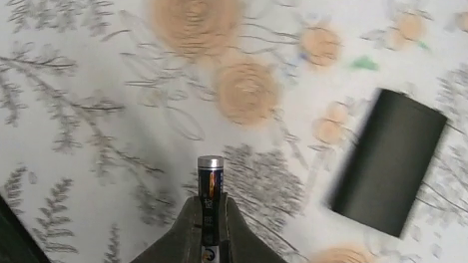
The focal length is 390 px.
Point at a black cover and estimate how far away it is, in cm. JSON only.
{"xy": [378, 186], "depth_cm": 18.1}
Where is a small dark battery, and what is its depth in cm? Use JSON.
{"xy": [210, 164], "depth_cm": 13.9}
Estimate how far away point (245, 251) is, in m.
0.092
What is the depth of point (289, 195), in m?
0.184
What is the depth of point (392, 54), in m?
0.179
